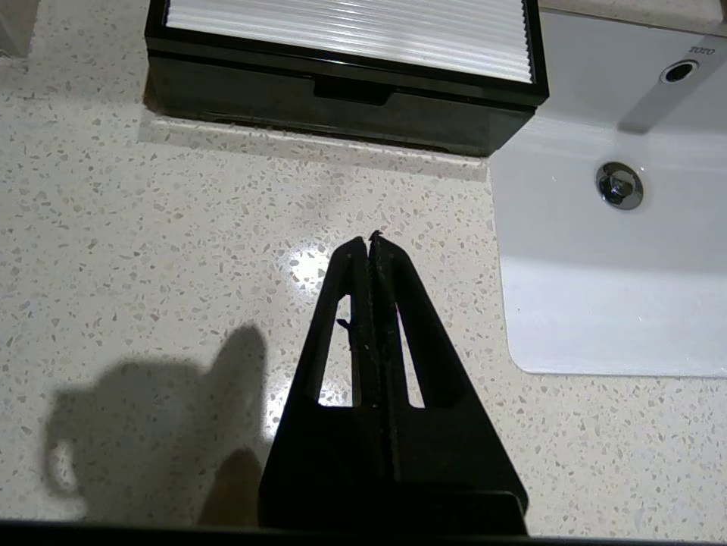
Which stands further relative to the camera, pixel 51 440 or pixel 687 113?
pixel 687 113

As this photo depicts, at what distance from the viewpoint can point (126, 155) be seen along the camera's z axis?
27.9 cm

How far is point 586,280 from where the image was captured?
1.684ft

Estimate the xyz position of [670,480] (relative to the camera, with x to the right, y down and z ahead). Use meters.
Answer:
(0.184, 0.125, 0.306)

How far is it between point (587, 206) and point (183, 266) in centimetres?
44.2

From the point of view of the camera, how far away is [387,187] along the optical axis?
0.318 metres

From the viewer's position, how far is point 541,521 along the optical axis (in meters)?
0.279

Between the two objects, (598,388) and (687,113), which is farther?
(687,113)

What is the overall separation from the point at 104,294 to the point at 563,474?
0.277 meters

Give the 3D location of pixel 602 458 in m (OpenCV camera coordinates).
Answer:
(0.141, 0.110, 0.300)

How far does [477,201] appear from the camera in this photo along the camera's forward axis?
1.088 feet

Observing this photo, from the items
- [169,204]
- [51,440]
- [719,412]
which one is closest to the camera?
[51,440]

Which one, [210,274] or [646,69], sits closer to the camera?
[210,274]

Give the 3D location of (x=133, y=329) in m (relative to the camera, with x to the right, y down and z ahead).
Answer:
(-0.123, 0.030, 0.253)

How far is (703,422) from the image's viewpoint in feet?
1.060

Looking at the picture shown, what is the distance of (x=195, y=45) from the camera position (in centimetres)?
23.5

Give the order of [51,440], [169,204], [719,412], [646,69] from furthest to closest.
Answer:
[646,69] → [719,412] → [169,204] → [51,440]

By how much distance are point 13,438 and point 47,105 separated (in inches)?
7.32

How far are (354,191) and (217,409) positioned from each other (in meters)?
0.153

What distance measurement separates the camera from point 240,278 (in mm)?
276

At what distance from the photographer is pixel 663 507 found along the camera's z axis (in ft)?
0.985

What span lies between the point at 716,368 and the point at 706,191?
0.208 metres

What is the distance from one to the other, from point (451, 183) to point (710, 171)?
43.1 centimetres
